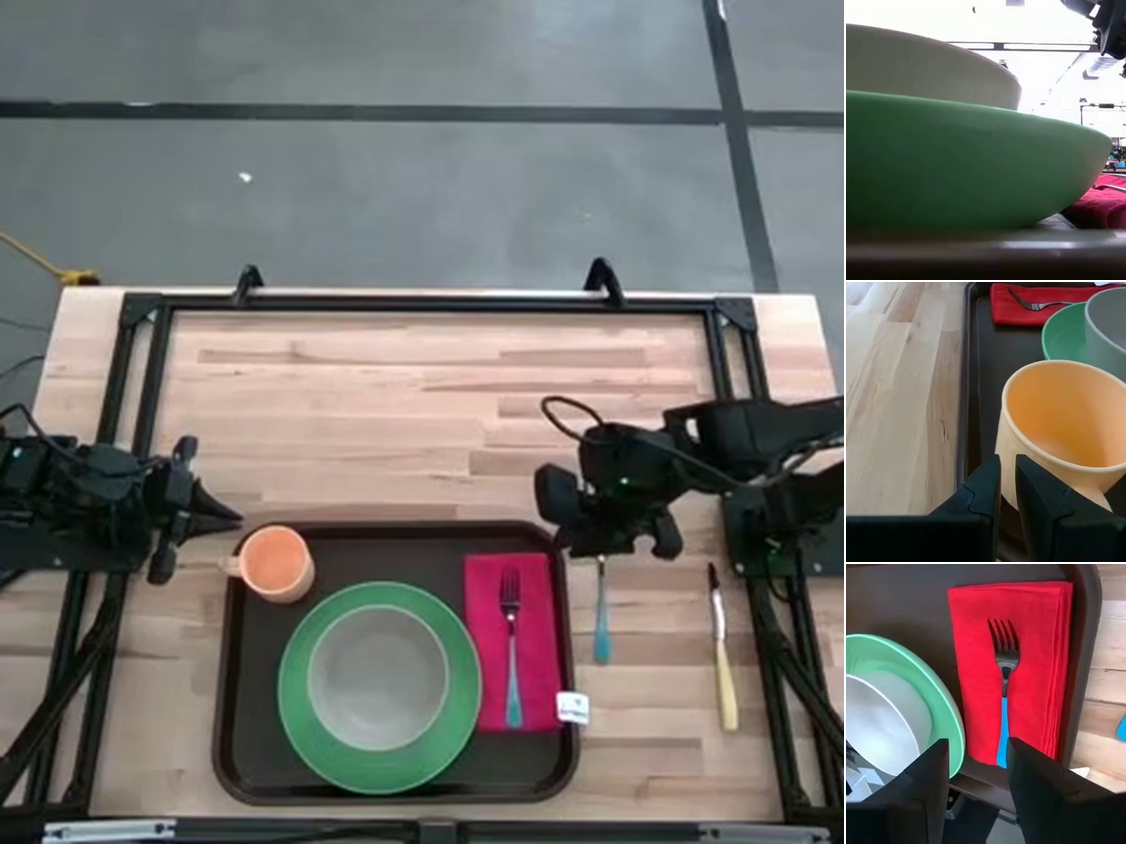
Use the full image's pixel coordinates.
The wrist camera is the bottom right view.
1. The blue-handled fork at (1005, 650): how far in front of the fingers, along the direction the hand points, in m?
Roughly 0.158 meters.
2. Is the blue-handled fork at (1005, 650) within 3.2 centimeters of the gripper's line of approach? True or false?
False.
